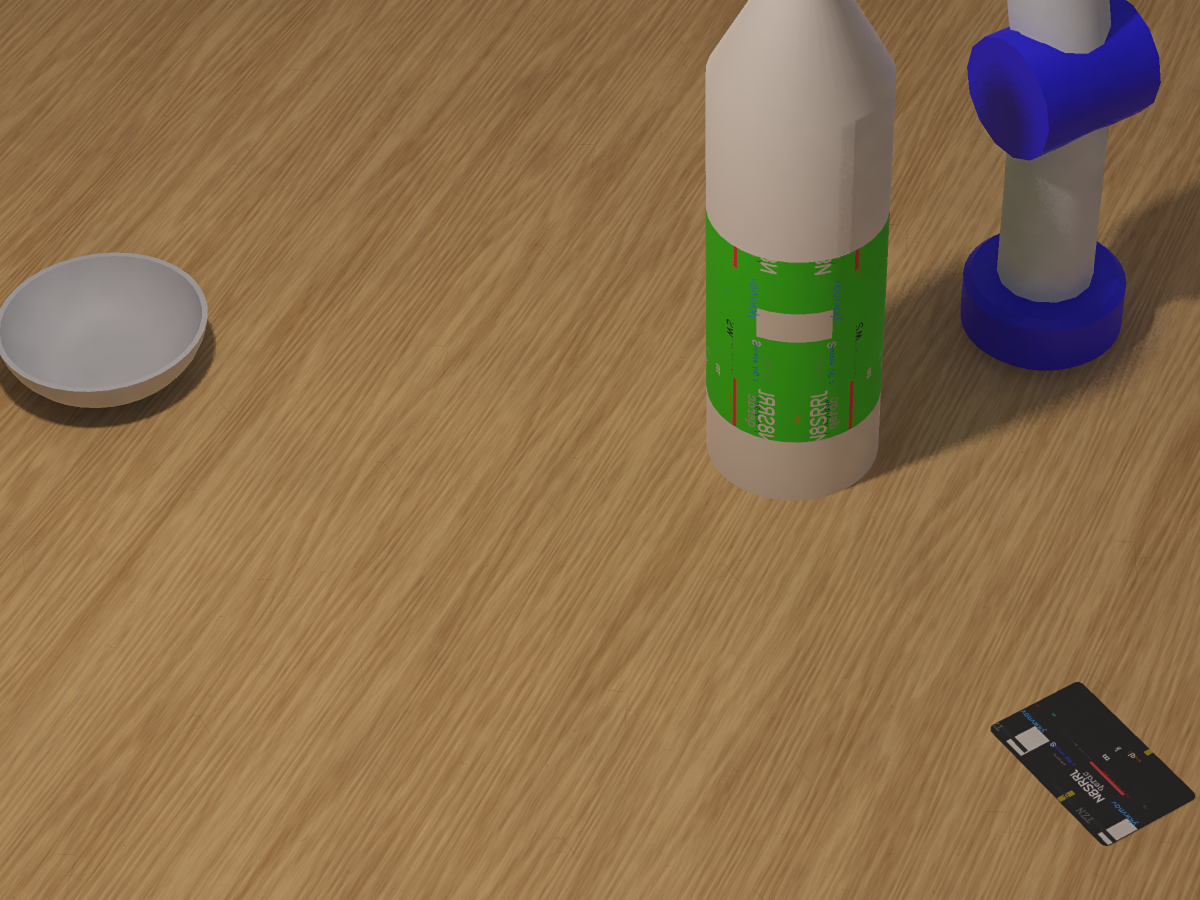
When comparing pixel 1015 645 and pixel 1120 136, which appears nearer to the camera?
pixel 1015 645

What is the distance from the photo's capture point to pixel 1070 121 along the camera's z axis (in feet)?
5.024

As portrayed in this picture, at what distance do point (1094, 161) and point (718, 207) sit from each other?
21.8cm

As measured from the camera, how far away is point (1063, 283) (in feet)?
5.321

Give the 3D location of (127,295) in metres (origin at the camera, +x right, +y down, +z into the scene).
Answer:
(-0.253, -0.083, 1.684)

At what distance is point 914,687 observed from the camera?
1.482 meters

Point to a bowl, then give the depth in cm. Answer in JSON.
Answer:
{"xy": [102, 328], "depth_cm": 168.0}

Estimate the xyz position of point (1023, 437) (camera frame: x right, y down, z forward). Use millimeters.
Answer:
(216, -6, 1606)

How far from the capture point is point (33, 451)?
161.7 centimetres

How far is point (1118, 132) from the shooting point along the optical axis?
1.790 metres

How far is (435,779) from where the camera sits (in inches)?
57.00

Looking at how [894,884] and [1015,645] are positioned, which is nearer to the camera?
[894,884]

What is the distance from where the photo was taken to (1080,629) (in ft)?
4.944

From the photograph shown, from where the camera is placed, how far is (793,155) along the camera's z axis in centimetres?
142.8

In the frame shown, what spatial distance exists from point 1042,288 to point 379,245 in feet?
1.207

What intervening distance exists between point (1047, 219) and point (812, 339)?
0.166 meters

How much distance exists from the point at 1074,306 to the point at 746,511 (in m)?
0.209

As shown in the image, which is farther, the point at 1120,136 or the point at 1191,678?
the point at 1120,136
